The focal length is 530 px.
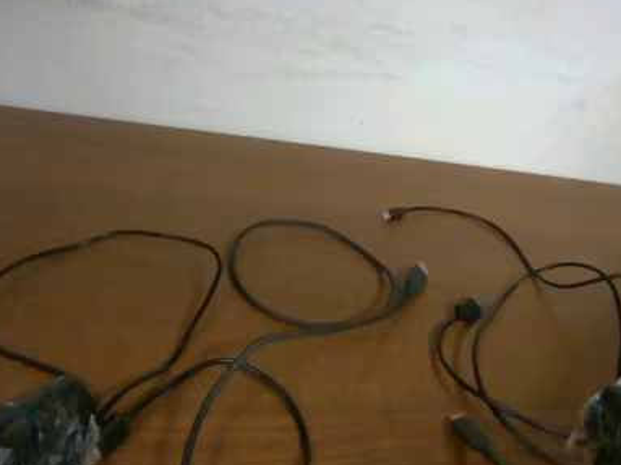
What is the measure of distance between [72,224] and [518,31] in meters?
0.494

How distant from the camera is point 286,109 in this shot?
60.7 centimetres

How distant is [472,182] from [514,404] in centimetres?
33.4

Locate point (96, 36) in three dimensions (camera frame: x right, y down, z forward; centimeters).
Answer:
(-22.0, -20.3, 55.5)

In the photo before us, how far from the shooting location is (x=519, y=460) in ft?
0.960

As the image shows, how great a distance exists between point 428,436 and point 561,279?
9.42 inches

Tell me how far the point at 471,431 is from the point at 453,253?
7.82 inches

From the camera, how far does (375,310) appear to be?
38.8 centimetres

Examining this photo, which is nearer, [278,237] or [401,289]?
[401,289]

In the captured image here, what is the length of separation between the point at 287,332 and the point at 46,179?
0.270 metres

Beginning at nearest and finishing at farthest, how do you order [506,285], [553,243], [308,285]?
1. [308,285]
2. [506,285]
3. [553,243]

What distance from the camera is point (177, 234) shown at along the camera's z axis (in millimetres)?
433

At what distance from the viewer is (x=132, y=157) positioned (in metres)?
0.530

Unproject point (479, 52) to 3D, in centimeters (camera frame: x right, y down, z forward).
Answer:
(19.2, -20.5, 58.1)

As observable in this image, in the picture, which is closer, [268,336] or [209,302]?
[268,336]

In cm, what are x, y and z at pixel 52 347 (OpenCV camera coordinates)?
(-14.9, 6.7, 31.8)

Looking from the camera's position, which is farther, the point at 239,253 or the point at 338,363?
the point at 239,253

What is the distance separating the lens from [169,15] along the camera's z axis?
0.547 m

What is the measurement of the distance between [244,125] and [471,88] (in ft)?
0.882

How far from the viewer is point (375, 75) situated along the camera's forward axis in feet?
1.935

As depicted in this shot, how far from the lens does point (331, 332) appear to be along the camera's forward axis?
361 mm

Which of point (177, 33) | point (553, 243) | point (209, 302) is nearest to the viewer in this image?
point (209, 302)

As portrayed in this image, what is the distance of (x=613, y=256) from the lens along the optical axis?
1.674ft
